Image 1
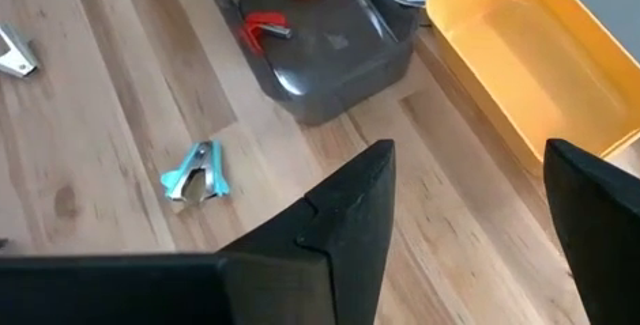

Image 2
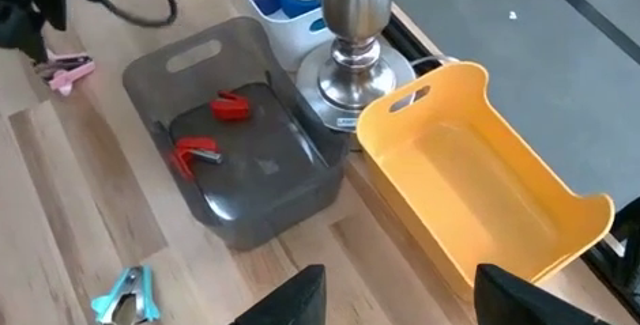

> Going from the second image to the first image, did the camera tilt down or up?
down
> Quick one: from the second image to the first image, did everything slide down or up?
up
